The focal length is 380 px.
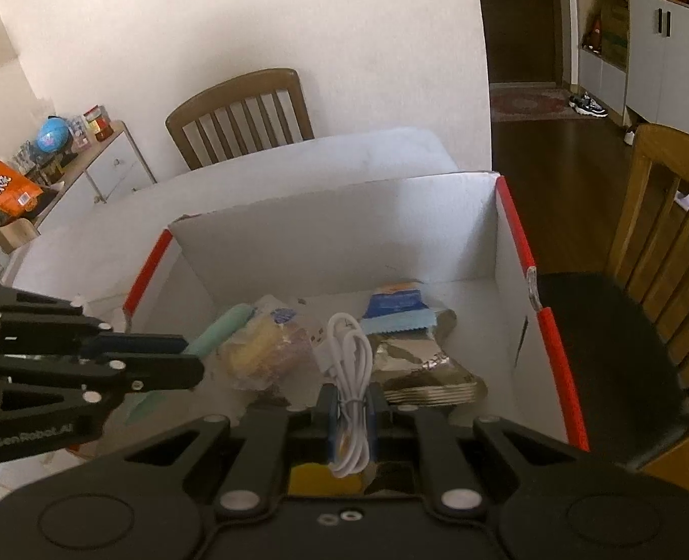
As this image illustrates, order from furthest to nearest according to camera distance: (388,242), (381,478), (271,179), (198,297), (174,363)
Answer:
(271,179), (198,297), (388,242), (381,478), (174,363)

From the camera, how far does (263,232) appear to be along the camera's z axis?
0.992 ft

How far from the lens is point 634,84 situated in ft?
4.97

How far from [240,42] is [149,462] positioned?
1.26 m

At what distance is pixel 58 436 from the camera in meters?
0.10

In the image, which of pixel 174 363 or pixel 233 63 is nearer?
pixel 174 363

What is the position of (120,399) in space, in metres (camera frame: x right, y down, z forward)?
(-0.090, 0.046, 0.126)

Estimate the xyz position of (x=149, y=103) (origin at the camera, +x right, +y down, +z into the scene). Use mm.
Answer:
(-701, -644, 1114)

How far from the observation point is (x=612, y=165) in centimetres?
160.0

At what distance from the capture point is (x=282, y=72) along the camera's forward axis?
1019mm

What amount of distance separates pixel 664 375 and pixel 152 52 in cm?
161.2

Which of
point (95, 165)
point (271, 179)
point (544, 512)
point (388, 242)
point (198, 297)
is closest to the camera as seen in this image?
point (544, 512)

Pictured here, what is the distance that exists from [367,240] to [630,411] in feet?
1.75

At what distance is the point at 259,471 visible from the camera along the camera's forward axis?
0.202ft

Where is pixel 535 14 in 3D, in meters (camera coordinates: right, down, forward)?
(1.370, -1.980, 1.973)

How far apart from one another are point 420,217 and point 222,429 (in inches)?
9.17

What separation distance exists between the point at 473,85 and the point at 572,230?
28.86 inches

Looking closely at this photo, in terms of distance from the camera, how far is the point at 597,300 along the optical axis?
61.1 centimetres

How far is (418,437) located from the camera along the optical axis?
7.9 cm

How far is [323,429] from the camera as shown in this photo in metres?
0.09

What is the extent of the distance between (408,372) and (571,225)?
4.925ft

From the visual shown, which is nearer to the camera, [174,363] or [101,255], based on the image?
[174,363]

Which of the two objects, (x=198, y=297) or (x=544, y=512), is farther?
(x=198, y=297)
